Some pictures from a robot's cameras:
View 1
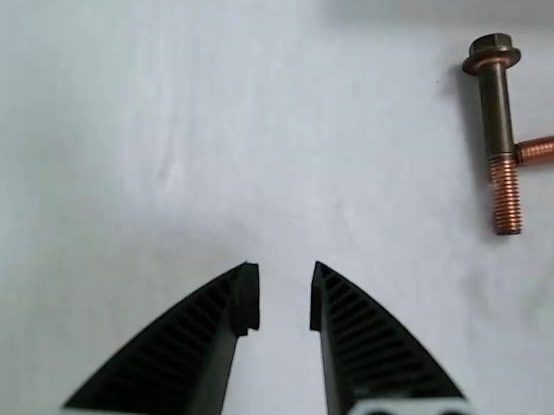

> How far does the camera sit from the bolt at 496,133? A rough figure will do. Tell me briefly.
7 inches, roughly.
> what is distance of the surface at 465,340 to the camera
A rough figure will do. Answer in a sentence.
The surface at 465,340 sits about 7 inches away.
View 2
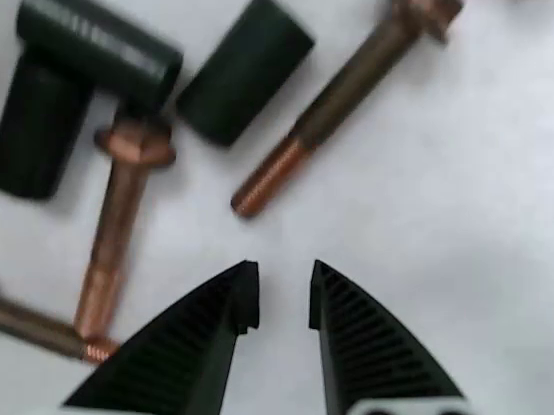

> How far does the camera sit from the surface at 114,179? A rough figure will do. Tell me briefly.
About 5 inches.
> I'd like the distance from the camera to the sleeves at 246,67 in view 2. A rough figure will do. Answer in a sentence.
That's 4 inches.
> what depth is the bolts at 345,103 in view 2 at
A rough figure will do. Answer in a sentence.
The camera is 5 inches from the bolts at 345,103 in view 2.
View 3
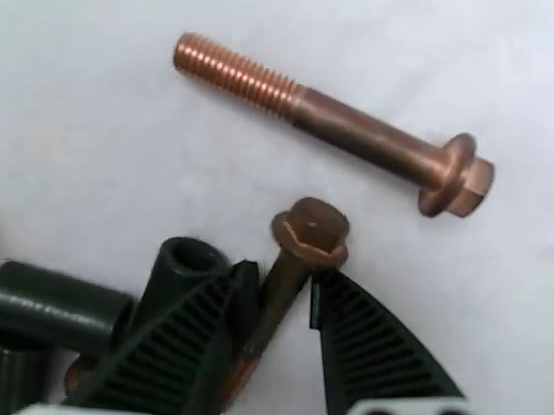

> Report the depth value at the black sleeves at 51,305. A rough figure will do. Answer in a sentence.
It's about 5 inches away.
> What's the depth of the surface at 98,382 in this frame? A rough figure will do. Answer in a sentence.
I'd say 3 inches.
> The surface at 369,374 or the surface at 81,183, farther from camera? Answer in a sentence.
I think the surface at 81,183.
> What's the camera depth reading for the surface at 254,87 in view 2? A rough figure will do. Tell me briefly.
5 inches from the camera.
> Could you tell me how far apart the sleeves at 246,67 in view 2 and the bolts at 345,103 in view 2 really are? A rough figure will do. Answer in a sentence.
My estimate is 1 inch.
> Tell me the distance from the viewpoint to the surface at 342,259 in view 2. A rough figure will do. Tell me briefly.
About 6 inches.
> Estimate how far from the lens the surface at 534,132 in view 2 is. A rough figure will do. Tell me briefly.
Maybe 5 inches.
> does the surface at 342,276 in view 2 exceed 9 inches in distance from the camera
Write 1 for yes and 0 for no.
0
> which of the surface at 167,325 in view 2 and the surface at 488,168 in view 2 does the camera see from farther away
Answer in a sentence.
The surface at 488,168 in view 2, it's more distant.
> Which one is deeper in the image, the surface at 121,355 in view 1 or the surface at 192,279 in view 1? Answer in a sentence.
The more distant is the surface at 192,279 in view 1.
